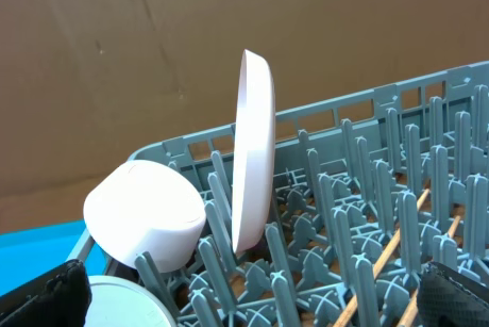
The separation between the fingertips and the bowl at pixel (144, 213) measures 237 millimeters.
Along where the gripper points, the separation between its tips and the plate at pixel (255, 144) is 150 millimeters.
